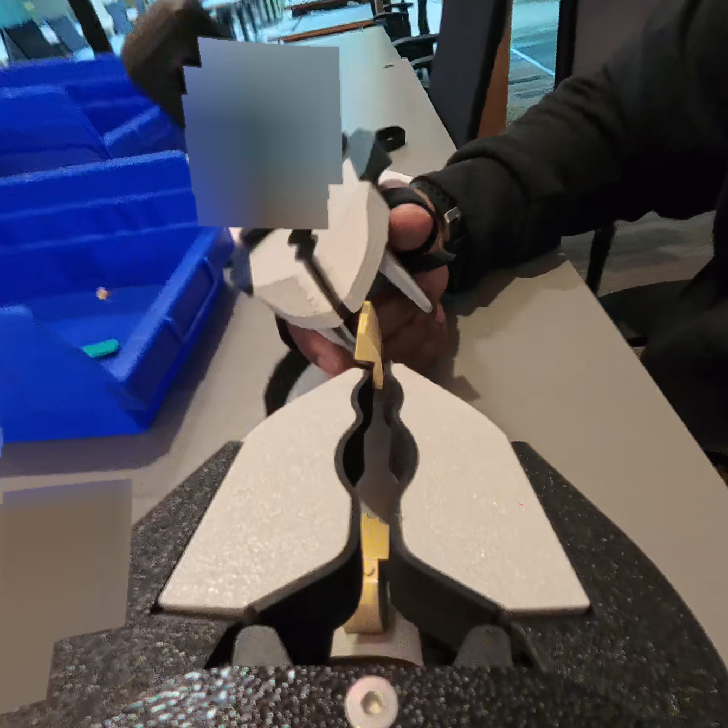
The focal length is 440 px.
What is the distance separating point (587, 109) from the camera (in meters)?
0.331

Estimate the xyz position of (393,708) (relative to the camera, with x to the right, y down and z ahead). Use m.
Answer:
(0.003, 0.039, 0.045)

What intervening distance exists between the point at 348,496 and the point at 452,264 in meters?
0.265

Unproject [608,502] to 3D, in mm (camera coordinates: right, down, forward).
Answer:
(114, 65, 193)

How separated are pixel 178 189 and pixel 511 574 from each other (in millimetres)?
391

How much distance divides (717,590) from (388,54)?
1905mm

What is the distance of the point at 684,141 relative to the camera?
30.6cm

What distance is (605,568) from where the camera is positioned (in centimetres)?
6.4

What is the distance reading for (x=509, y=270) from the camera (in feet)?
1.159

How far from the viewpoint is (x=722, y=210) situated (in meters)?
0.260

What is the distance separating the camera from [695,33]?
10.95 inches

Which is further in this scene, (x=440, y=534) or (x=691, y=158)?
(x=691, y=158)

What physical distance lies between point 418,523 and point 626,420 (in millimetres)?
202

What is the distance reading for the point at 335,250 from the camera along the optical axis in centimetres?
14.7

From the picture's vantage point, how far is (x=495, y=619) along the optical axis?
0.190 feet

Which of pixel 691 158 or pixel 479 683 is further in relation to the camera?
pixel 691 158

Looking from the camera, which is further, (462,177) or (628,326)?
(628,326)
